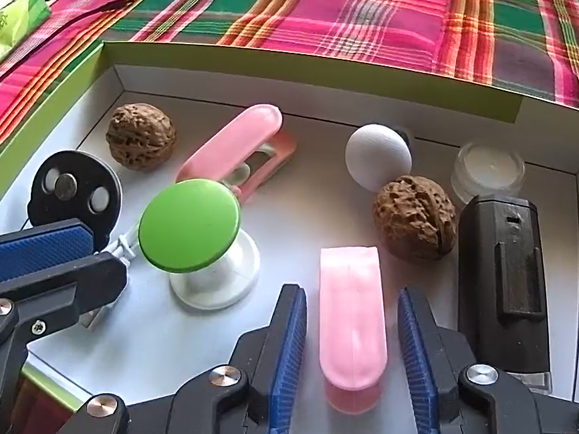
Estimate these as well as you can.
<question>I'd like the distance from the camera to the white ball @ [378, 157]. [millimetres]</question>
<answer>145 millimetres</answer>
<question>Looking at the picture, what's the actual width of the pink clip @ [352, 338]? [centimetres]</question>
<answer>1.7 centimetres</answer>
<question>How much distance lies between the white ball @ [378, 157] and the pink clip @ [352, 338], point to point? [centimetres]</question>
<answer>6.7 centimetres</answer>
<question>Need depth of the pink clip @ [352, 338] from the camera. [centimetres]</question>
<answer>10.2 centimetres</answer>
